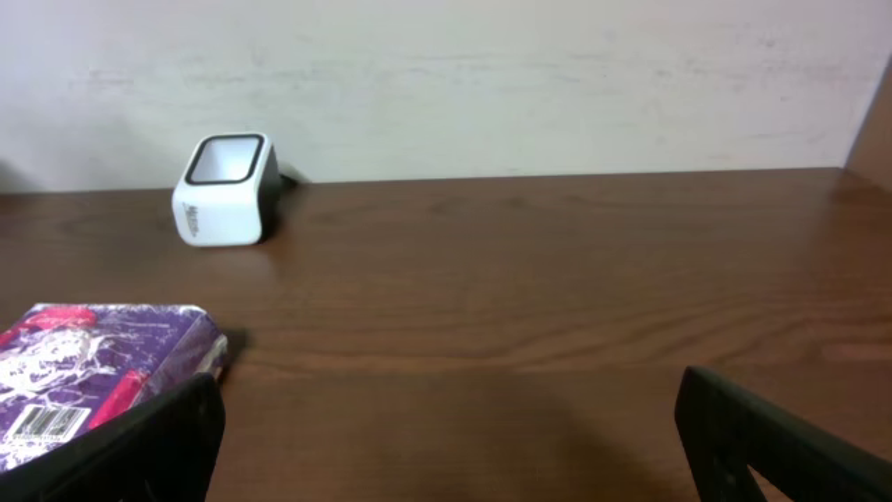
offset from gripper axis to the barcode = left 19.9 centimeters / down 10.1 centimeters
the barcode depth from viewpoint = 22.4 centimeters
